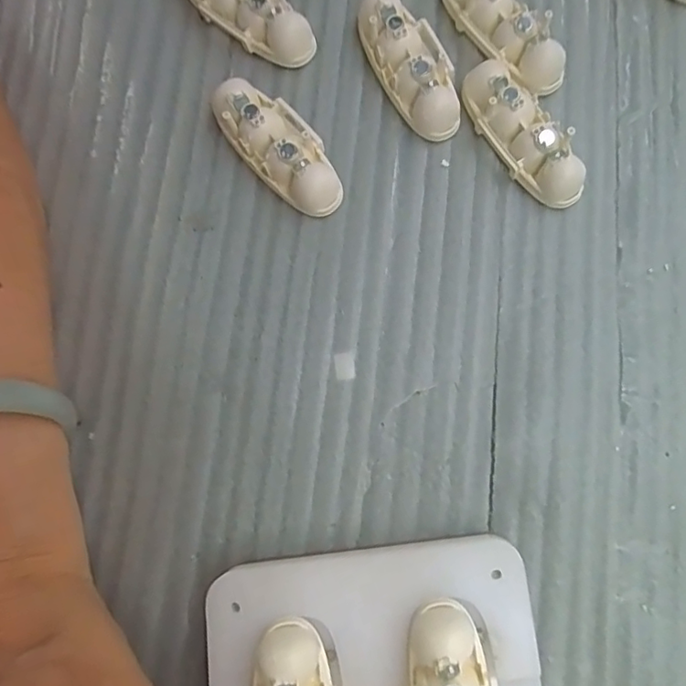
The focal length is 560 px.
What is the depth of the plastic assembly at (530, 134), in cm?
21.2
